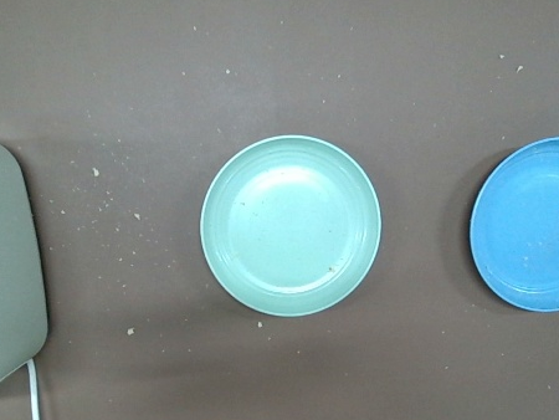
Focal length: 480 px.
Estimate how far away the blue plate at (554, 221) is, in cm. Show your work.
True size ≈ 19.7 cm
Edges: (555, 138), (555, 310)
Size in the image = 310 − 138 = 172 px
Depth = focal length × true size ÷ size in the image = 480 × 19.7 ÷ 172 = 55.0 cm
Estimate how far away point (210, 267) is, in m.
0.532
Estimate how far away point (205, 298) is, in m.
0.564
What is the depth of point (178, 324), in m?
0.568
